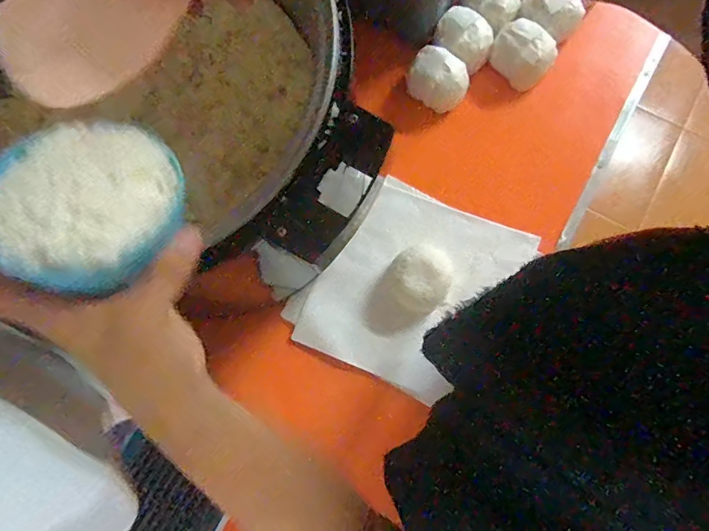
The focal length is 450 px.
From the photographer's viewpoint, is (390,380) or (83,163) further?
(390,380)

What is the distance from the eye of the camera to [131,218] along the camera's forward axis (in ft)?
0.70

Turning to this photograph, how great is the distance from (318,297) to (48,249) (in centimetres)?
43.2

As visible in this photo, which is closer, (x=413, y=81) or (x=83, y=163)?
(x=83, y=163)

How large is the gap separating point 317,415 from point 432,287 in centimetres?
22.1

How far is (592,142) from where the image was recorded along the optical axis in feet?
2.19

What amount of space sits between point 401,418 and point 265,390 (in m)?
0.18

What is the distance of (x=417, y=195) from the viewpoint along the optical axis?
640 mm

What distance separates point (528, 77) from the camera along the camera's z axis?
649 millimetres

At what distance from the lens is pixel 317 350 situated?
615 millimetres

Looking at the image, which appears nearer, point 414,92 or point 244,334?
point 244,334

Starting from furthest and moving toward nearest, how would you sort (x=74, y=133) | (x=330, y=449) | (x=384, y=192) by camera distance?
(x=384, y=192), (x=330, y=449), (x=74, y=133)

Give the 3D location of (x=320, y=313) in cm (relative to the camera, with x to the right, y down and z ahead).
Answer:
(-4.5, 6.5, 61.9)

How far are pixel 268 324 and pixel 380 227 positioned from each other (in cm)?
20.5

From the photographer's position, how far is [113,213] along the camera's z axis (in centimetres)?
21.1

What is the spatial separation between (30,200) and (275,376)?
16.98 inches

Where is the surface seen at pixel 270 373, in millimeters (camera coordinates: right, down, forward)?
(-110, 141, 601)

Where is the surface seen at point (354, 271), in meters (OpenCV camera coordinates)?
(0.000, 0.008, 0.633)

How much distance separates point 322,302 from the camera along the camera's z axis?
24.39 inches

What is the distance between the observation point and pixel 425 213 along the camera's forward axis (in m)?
0.64

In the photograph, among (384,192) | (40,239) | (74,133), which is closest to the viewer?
(40,239)

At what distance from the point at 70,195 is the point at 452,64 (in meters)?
0.55

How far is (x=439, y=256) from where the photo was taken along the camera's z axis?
599mm
